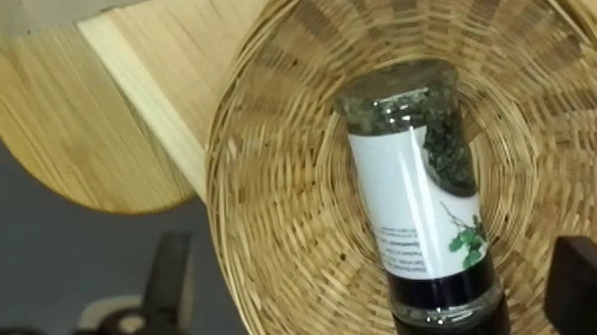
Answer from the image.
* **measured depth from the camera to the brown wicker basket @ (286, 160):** 0.307 m
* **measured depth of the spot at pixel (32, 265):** 1.627 m
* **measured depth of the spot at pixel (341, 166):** 0.317 m
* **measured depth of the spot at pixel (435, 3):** 0.261 m
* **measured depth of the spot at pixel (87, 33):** 0.327 m
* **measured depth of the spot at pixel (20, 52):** 0.694 m
